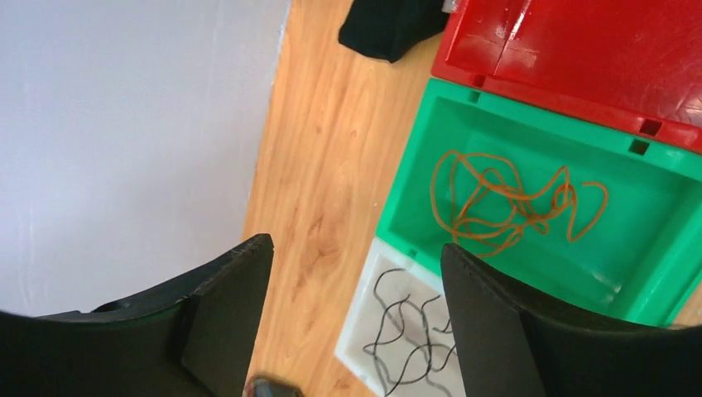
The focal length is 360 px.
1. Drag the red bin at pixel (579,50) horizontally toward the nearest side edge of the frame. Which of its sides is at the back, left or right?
left
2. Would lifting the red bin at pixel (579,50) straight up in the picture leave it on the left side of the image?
no
